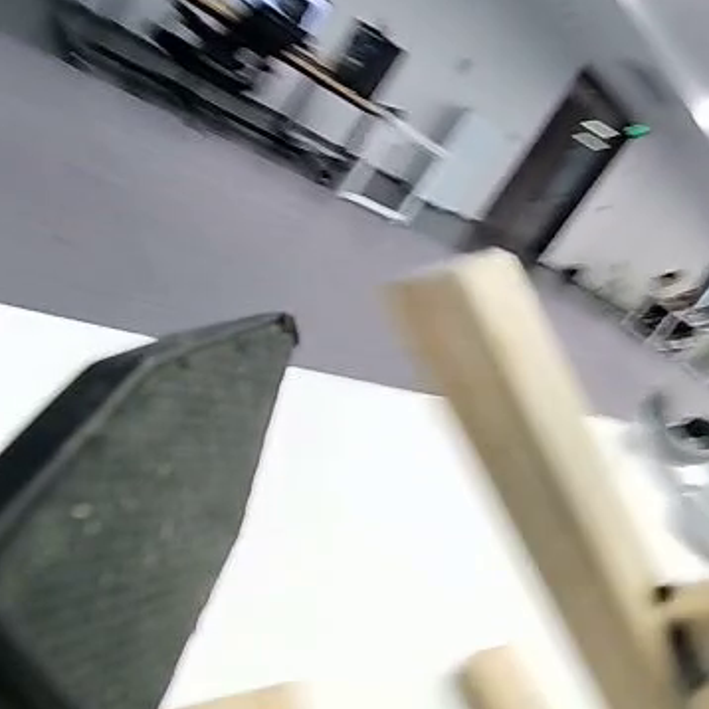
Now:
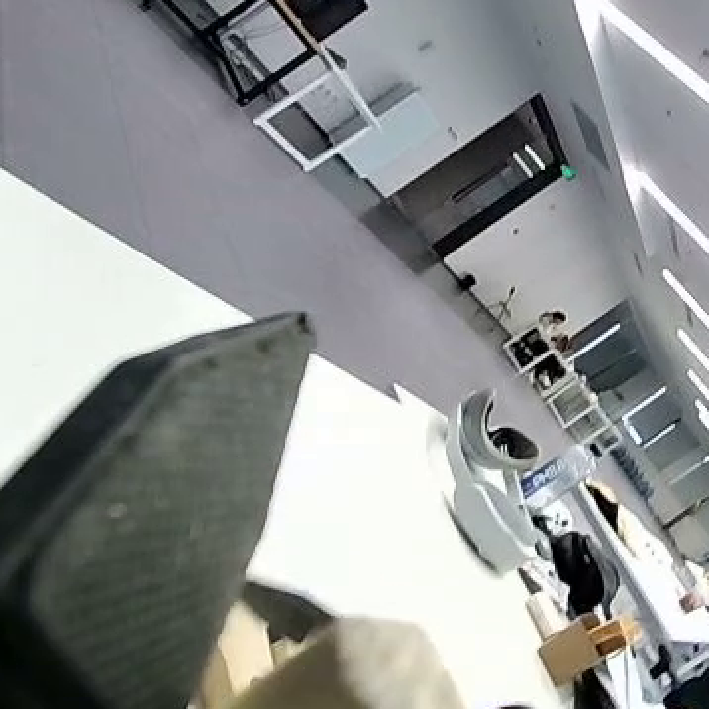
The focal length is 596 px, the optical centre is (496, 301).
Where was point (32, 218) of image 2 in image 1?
hidden
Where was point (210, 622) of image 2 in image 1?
on the gripper
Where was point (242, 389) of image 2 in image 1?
on the gripper
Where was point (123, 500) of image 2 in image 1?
on the gripper
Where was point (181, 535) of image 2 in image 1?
on the gripper
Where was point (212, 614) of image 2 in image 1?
on the gripper
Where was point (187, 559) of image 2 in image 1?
on the gripper
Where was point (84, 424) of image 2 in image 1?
on the gripper
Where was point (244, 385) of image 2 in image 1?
on the gripper
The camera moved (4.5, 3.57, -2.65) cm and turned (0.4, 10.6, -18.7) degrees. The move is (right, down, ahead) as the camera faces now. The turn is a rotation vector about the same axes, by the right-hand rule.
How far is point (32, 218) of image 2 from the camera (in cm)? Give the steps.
Same point in image 1: hidden, so can't triangulate
Depth: about 39.1 cm
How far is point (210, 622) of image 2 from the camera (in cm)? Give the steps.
Same point in image 1: it moves with the camera, so can't triangulate
Depth: about 6.8 cm
